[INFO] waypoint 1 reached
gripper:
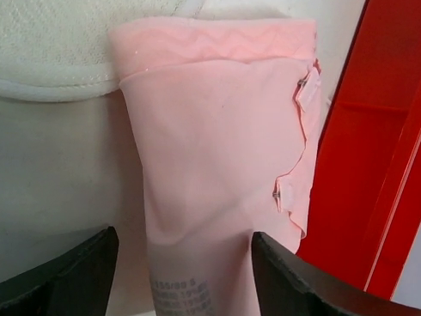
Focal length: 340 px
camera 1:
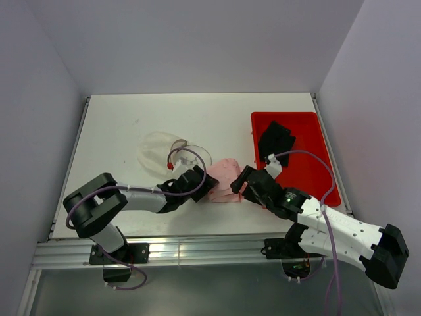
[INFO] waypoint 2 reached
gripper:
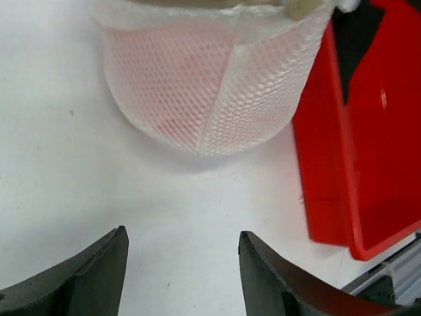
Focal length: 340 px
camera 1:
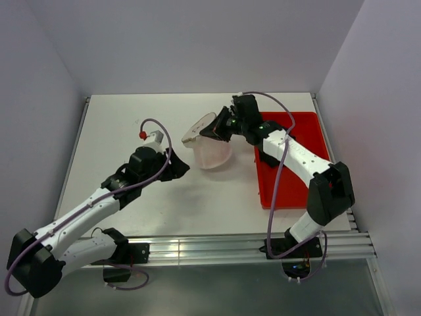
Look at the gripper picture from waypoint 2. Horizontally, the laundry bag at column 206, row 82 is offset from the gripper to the right.
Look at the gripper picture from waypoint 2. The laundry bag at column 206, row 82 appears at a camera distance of 0.201 meters.
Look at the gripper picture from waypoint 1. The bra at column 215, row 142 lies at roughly 0.125 meters from the camera.
